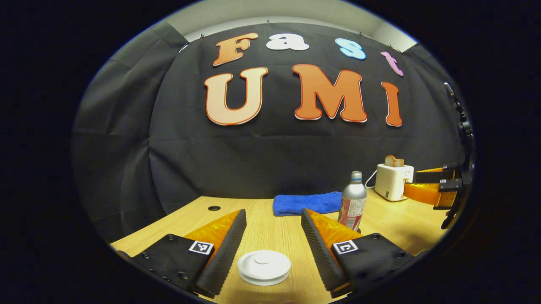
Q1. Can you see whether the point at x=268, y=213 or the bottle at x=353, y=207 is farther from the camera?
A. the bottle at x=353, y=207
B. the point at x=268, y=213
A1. B

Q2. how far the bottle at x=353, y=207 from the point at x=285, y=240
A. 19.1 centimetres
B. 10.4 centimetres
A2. A

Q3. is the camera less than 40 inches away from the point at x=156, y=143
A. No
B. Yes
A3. B

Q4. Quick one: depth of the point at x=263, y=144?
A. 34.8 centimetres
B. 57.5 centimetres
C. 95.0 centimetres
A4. B

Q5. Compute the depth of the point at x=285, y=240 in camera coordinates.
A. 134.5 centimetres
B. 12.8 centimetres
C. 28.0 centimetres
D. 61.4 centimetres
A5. C

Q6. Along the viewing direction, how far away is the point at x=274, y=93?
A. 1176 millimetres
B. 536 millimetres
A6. B

